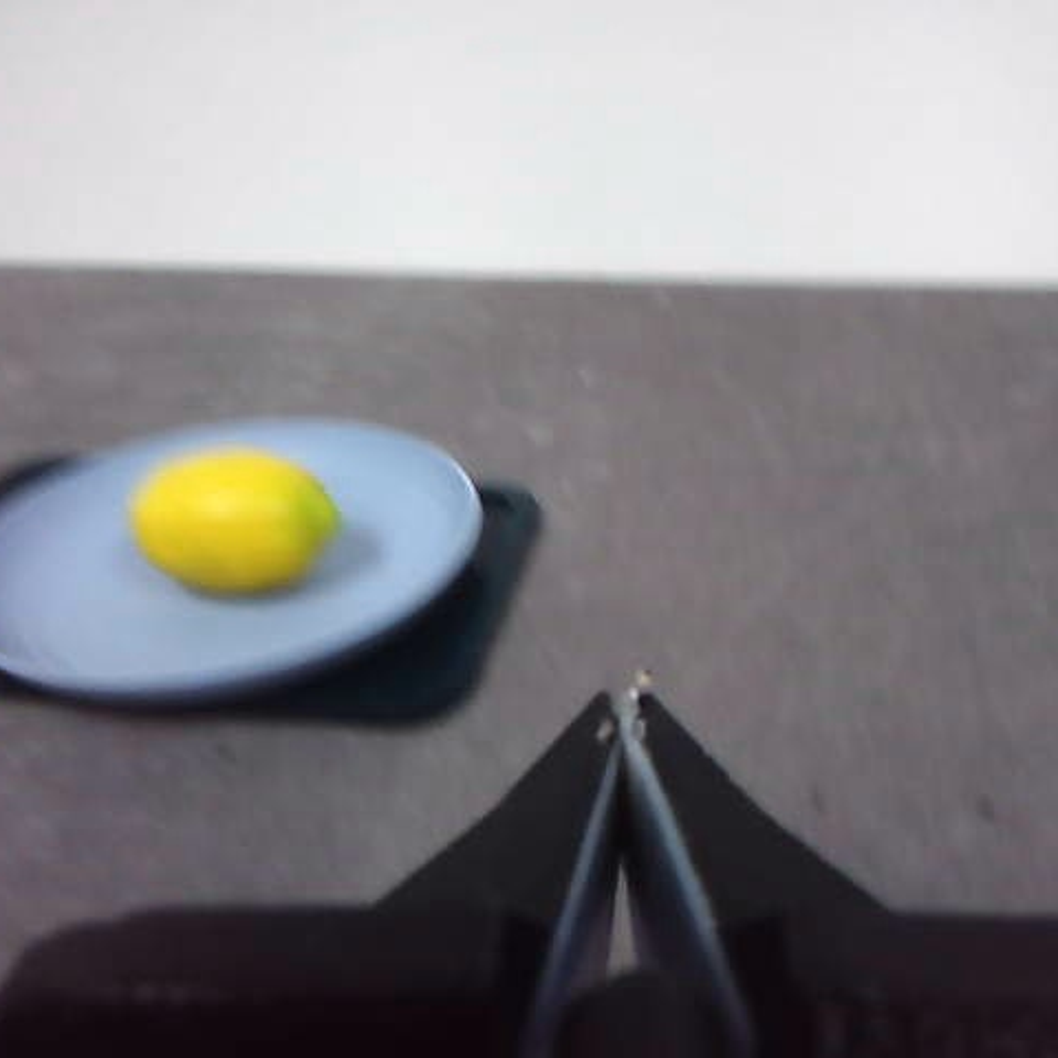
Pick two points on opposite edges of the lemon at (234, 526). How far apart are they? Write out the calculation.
Real size ≈ 5.5 cm
Opposite edges: (234, 450), (234, 594)
Apparent size = 594 - 450 = 144 px
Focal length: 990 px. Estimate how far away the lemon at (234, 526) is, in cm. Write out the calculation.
Depth = focal length · real size / apparent size = 990 · 5.5 / 144 = 37.8 cm
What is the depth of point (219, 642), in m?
0.373
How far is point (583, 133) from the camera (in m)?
0.711
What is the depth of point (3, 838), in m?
0.308
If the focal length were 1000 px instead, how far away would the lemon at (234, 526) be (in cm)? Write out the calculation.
Depth = focal length · real size / apparent size = 1000 · 5.5 / 144 = 38.2 cm
